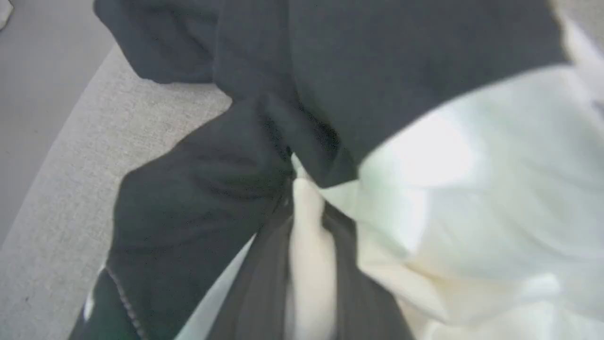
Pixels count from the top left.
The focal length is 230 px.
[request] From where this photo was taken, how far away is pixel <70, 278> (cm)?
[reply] 12.9 centimeters
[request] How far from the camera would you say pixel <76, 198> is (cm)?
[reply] 14.0 centimeters
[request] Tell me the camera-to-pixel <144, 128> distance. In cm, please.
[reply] 14.4 centimeters
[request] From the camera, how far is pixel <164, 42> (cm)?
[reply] 13.7 centimeters
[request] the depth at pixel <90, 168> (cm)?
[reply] 14.3 centimeters
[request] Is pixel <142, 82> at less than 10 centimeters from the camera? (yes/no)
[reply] no
